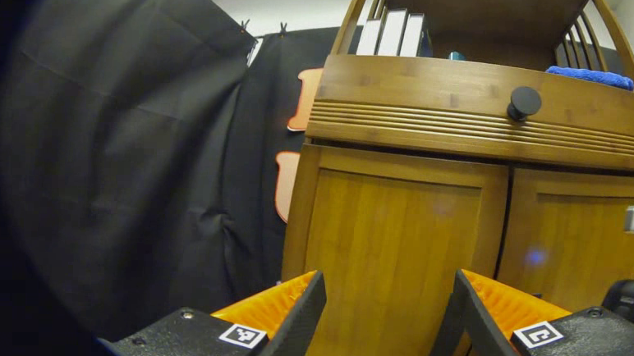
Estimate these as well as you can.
1. Tell me the distance between the spot at pixel (556, 148) and the blue cloth seen at (590, 76).
A. 3.9 in B. 8.2 in
B.
2. Tell me the distance between the round black knob seen at (523, 102) and the spot at pixel (526, 35).
A. 24.9 in B. 36.0 in
A.
3. Tell me the distance between the spot at pixel (248, 239) and the spot at pixel (594, 144).
A. 138.8 in B. 78.3 in C. 44.1 in
C.
4. Tell me the distance between the spot at pixel (442, 266) and the spot at pixel (199, 204).
A. 35.8 in B. 78.2 in C. 170.7 in
A.
5. How far is the spot at pixel (608, 218) from where the picture was taken?
A. 2.0 in B. 7.4 in C. 3.9 in D. 1.1 in
B.
6. Give me the range from the camera to the round black knob seen at (523, 102).
A. 8.6 in B. 13.4 in
A.
7. Camera distance of the blue cloth seen at (590, 76)?
A. 22.5 in B. 8.7 in C. 14.0 in
B.
